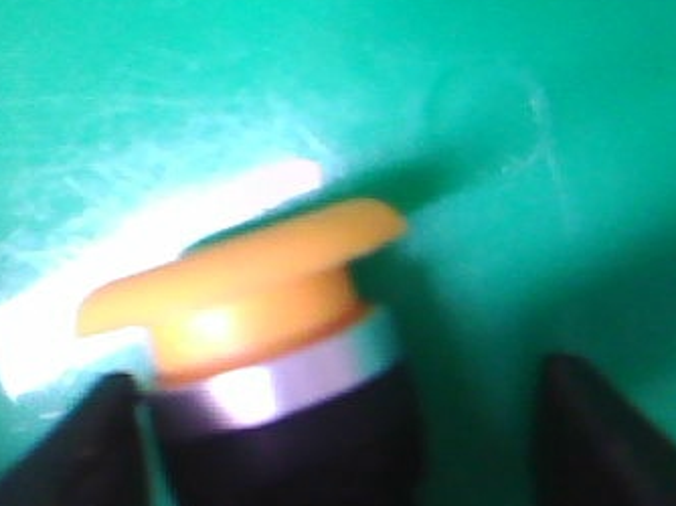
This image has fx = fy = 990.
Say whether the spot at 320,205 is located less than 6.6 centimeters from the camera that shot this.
No.

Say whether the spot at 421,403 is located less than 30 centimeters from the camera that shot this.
Yes.

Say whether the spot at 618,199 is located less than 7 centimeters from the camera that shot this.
No.

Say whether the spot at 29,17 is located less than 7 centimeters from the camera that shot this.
No.

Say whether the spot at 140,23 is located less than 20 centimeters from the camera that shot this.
Yes.

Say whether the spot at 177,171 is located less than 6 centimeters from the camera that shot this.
No.

